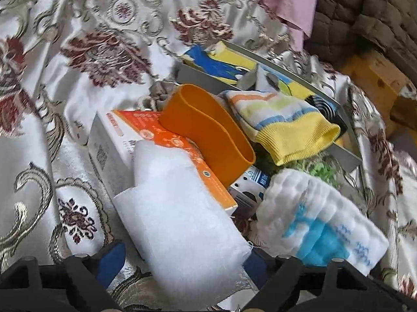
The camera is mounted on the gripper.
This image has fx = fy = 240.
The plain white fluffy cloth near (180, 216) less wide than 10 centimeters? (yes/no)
yes

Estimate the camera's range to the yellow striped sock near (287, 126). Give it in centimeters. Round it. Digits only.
23

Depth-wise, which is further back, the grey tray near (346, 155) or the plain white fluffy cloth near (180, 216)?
grey tray

